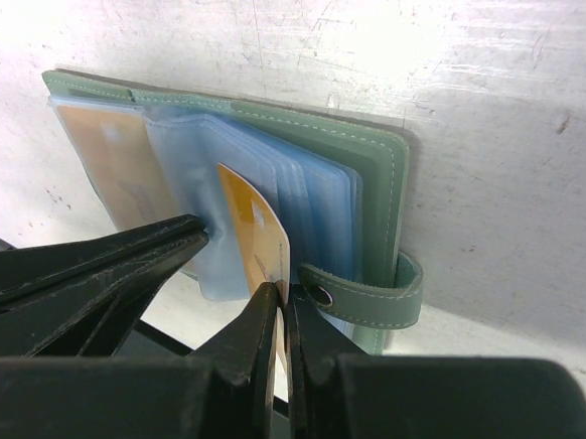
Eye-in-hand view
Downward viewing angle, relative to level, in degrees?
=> 39
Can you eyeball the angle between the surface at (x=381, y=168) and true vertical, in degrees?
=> 86
